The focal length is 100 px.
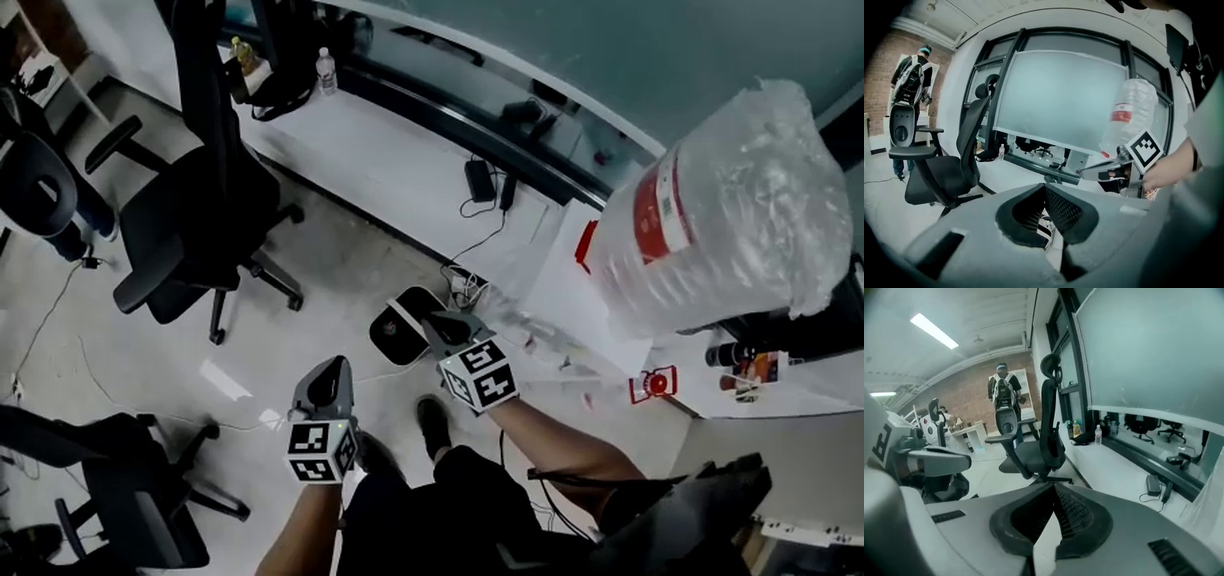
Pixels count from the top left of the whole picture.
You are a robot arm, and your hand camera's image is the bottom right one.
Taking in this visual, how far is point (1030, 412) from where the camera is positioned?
2611 mm

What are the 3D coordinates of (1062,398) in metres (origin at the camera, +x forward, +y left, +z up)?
(2.058, -0.384, 0.720)

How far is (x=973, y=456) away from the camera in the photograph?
2.49 meters

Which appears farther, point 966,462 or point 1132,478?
point 1132,478

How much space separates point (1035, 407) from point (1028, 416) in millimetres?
606

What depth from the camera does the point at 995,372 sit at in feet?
8.76

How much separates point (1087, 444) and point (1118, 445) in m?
0.36

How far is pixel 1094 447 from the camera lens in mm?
1015

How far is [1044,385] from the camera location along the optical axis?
0.53 metres

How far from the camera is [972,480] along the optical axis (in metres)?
1.49

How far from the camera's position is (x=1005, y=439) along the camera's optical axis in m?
0.62

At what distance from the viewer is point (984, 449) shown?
8.984 feet

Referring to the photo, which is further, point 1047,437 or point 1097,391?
point 1097,391

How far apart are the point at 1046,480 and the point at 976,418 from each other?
120.21 inches

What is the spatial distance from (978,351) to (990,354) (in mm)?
420

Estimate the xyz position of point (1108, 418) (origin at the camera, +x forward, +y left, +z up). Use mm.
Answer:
(1001, -734, 150)

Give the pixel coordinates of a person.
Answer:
(1003, 389)

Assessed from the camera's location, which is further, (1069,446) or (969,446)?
(969,446)
